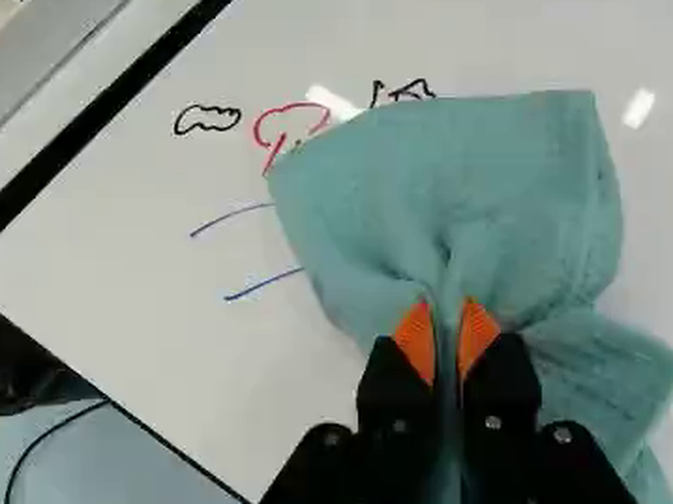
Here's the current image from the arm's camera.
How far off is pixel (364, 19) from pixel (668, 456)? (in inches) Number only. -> 11.9
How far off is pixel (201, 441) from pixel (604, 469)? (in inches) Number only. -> 7.1
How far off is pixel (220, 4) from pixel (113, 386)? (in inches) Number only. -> 11.9
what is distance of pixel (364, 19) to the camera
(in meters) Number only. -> 0.293
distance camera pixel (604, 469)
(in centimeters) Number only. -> 10.1
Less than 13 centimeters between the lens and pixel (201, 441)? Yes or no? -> no
